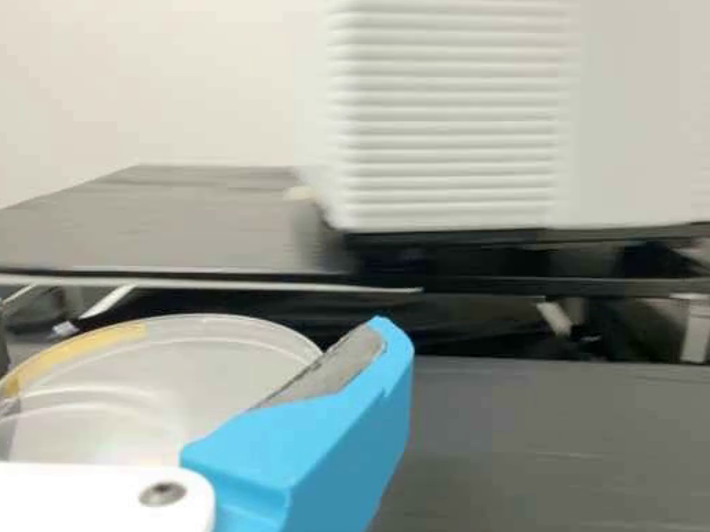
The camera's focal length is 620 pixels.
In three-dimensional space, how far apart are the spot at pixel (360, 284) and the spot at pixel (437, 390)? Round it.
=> 19 centimetres
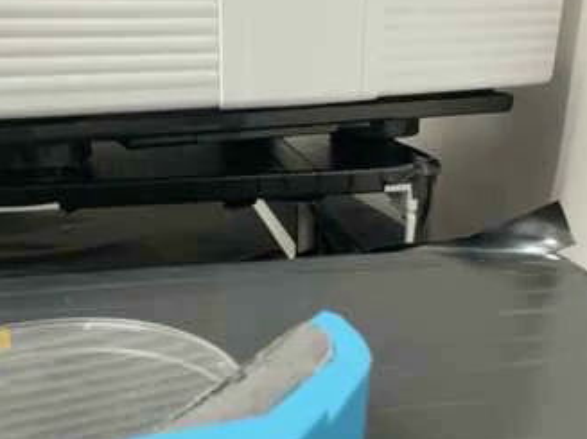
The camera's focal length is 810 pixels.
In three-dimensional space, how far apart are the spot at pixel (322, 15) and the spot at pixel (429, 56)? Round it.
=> 7 centimetres
